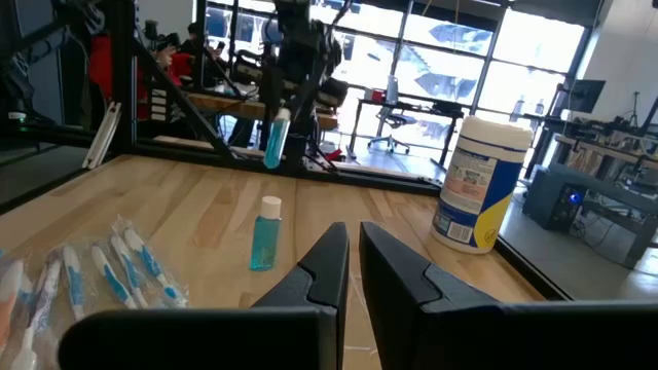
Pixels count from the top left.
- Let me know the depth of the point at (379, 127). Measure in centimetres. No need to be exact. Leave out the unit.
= 428
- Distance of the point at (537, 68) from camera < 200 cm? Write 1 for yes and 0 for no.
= 0
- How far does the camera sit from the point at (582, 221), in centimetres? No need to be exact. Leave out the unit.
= 316
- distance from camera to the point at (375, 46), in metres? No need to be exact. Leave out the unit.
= 4.28
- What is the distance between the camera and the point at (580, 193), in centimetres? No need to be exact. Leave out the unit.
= 309
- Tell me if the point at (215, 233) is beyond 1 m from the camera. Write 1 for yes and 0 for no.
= 0
